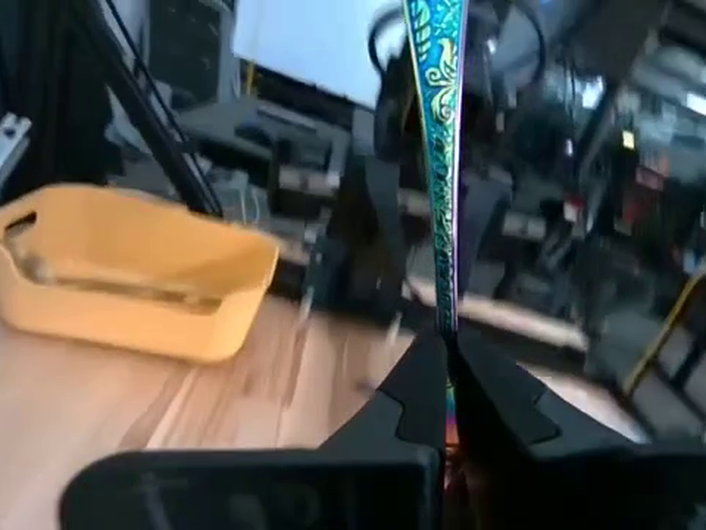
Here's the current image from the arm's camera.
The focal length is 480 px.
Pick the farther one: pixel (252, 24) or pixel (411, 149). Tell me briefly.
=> It's pixel (252, 24).
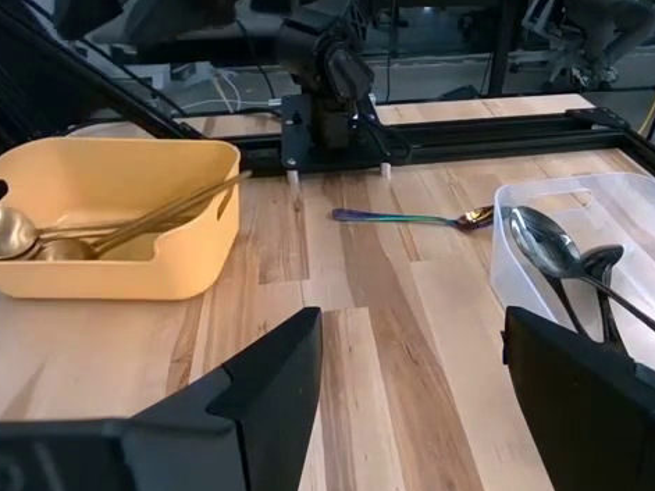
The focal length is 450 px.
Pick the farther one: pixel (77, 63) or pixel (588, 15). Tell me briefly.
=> It's pixel (588, 15).
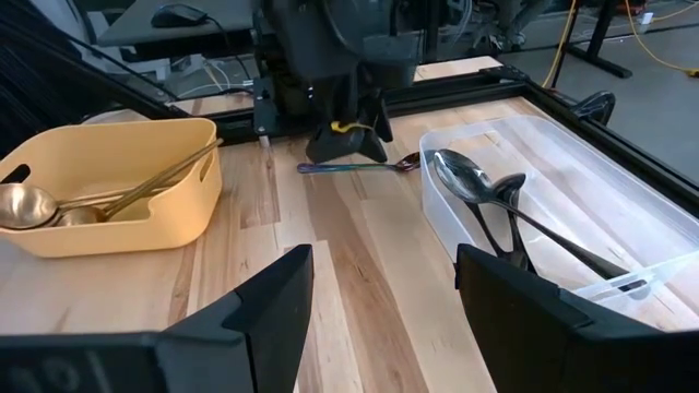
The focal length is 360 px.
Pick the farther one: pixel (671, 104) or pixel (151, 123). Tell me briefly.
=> It's pixel (671, 104).
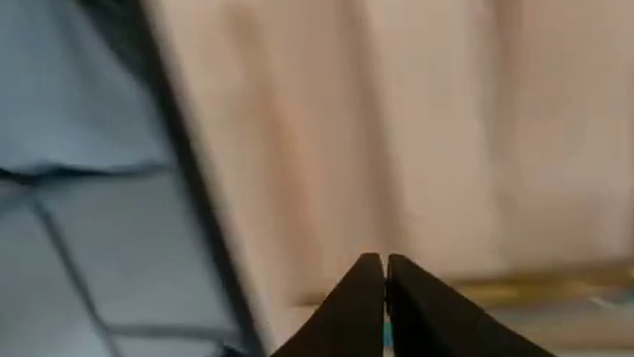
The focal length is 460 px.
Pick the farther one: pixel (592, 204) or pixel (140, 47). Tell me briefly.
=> It's pixel (140, 47).
